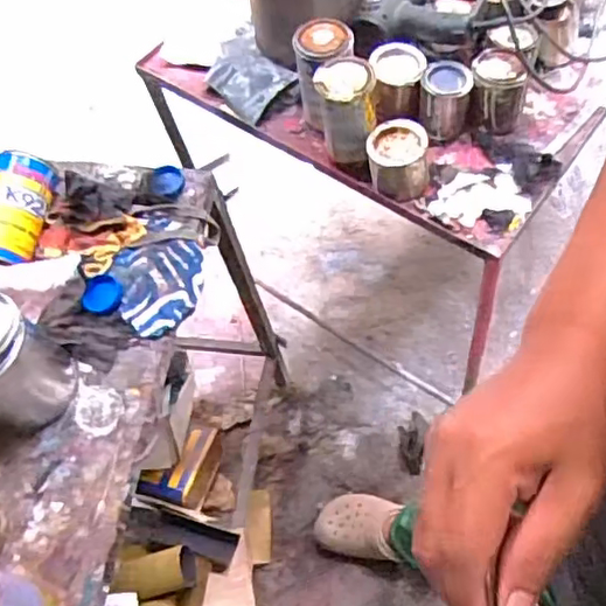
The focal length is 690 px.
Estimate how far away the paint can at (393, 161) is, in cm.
85.7
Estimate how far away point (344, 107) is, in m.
0.812
